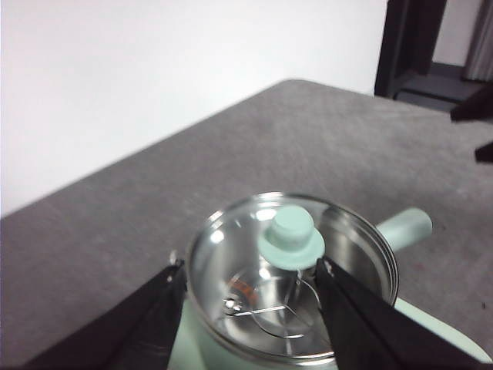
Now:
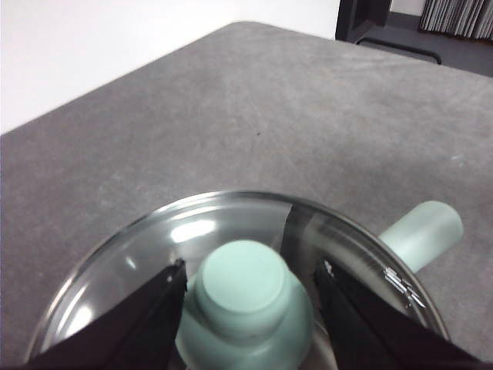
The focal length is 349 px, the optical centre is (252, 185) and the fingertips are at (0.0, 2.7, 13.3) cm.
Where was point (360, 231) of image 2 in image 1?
[359, 218]
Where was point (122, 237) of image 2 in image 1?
[233, 208]
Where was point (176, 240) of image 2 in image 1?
[258, 218]
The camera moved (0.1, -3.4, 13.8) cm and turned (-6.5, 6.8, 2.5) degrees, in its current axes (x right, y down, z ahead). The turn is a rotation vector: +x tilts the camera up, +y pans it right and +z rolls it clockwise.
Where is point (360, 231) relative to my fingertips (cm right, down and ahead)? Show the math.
Match in image 1: (359, 218)
Lens distortion: small
Without the rotation = (359, 218) rotated by (6.5, -6.8, -2.5) degrees = (315, 174)
Shift in y = 174 − 231 = -57 px
Pixels from centre = 174 − 185 = -11 px
Depth = (focal length × move down − pixels from centre × move ahead) / shift = (349 × (-3.4) − (-11) × 13.8) / (-57) = (-1186.6 − (-151.8)) / (-57) = -1034.8 / (-57) = 18.2 cm
Right of the camera = (x − centre x) × depth / focal length = (360 − 252) × 18.2 / 349 = 5.6 cm
Down from the camera = (y − centre y) × depth / focal length = (231 − 185) × 18.2 / 349 = 2.4 cm
Offset = (right, down, depth) − fingertips = (5.6, 2.4, 18.2) − (0.0, 2.7, 13.3) = (5.6, -0.3, 4.9) cm
Is that point where the fingertips would close? no
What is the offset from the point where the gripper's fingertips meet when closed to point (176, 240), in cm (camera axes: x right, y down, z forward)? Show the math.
Match in image 1: (258, 218)
Lens distortion: small
Without the rotation = (258, 218) rotated by (6.5, -6.8, -2.5) degrees = (217, 179)
Shift in y = 179 − 240 = -61 px
Pixels from centre = 179 − 185 = -6 px
Depth = (focal length × move down − pixels from centre × move ahead) / shift = (349 × (-3.4) − (-6) × 13.8) / (-61) = (-1186.6 − (-82.8)) / (-61) = -1103.8 / (-61) = 18.1 cm
Right of the camera = (x − centre x) × depth / focal length = (176 − 252) × 18.1 / 349 = -3.9 cm
Down from the camera = (y − centre y) × depth / focal length = (240 − 185) × 18.1 / 349 = 2.9 cm
Offset = (right, down, depth) − fingertips = (-3.9, 2.9, 18.1) − (0.0, 2.7, 13.3) = (-3.9, 0.2, 4.8) cm
Is that point where the fingertips would close? no
